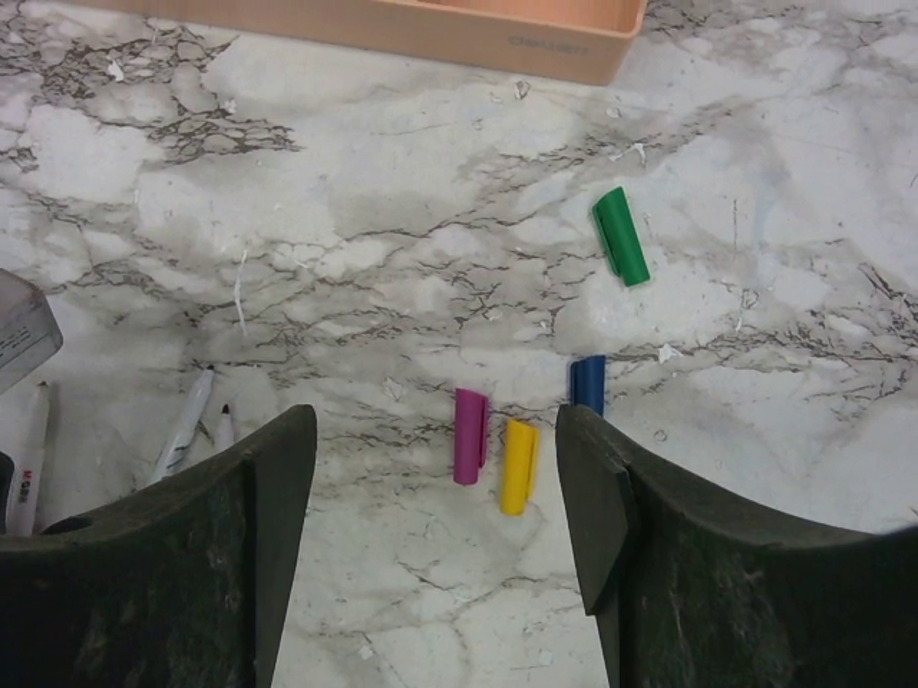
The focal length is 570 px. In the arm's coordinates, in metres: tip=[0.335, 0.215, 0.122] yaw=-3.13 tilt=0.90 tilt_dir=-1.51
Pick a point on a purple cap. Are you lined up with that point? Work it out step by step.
Purple cap: at (469, 402)
Going straight down, the gripper lands at: (455, 393)
Error right in the picture ~ 0.006 m
Error up in the picture ~ -0.004 m
Picture right, in the arm's axes = (cos(yaw), sin(yaw)) = (cos(-3.13), sin(-3.13)) = (-1.000, -0.012)
Picture up, in the arm's axes = (-sin(yaw), cos(yaw)) = (0.012, -1.000)
Move = error right * picture right + error up * picture up = 0.006 * (-1.000, -0.012) + (-0.004) * (0.012, -1.000) = (-0.006, 0.004) m
Goal = tip + move = (0.335, 0.215) + (-0.006, 0.004) = (0.329, 0.219) m
Length of the move = sqrt((-0.006)**2 + 0.004**2) = 0.007 m
Lined up (within 0.02 m)? 0.007 < 0.02, so yes
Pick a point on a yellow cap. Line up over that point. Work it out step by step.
Yellow cap: at (521, 452)
Going straight down, the gripper lands at: (455, 393)
Error right in the picture ~ 0.029 m
Error up in the picture ~ -0.026 m
Picture right, in the arm's axes = (cos(yaw), sin(yaw)) = (cos(-3.13), sin(-3.13)) = (-1.000, -0.012)
Picture up, in the arm's axes = (-sin(yaw), cos(yaw)) = (0.012, -1.000)
Move = error right * picture right + error up * picture up = 0.029 * (-1.000, -0.012) + (-0.026) * (0.012, -1.000) = (-0.029, 0.026) m
Goal = tip + move = (0.335, 0.215) + (-0.029, 0.026) = (0.306, 0.241) m
Length of the move = sqrt((-0.029)**2 + 0.026**2) = 0.039 m
Lined up to begin with (within 0.02 m)? 0.039 >= 0.02, so no
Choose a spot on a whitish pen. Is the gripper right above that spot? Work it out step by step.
Whitish pen: at (182, 433)
Going straight down, the gripper lands at: (455, 393)
Error right in the picture ~ -0.123 m
Error up in the picture ~ -0.019 m
Picture right, in the arm's axes = (cos(yaw), sin(yaw)) = (cos(-3.13), sin(-3.13)) = (-1.000, -0.012)
Picture up, in the arm's axes = (-sin(yaw), cos(yaw)) = (0.012, -1.000)
Move = error right * picture right + error up * picture up = -0.123 * (-1.000, -0.012) + (-0.019) * (0.012, -1.000) = (0.123, 0.020) m
Goal = tip + move = (0.335, 0.215) + (0.123, 0.020) = (0.458, 0.235) m
Length of the move = sqrt(0.123**2 + 0.020**2) = 0.125 m
Lined up (within 0.02 m)? 0.125 >= 0.02, so no
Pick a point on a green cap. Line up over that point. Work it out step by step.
Green cap: at (613, 215)
Going straight down, the gripper lands at: (455, 393)
Error right in the picture ~ 0.068 m
Error up in the picture ~ 0.075 m
Picture right, in the arm's axes = (cos(yaw), sin(yaw)) = (cos(-3.13), sin(-3.13)) = (-1.000, -0.012)
Picture up, in the arm's axes = (-sin(yaw), cos(yaw)) = (0.012, -1.000)
Move = error right * picture right + error up * picture up = 0.068 * (-1.000, -0.012) + 0.075 * (0.012, -1.000) = (-0.067, -0.076) m
Goal = tip + move = (0.335, 0.215) + (-0.067, -0.076) = (0.268, 0.139) m
Length of the move = sqrt((-0.067)**2 + (-0.076)**2) = 0.101 m
Lined up to begin with (within 0.02 m)? 0.101 >= 0.02, so no
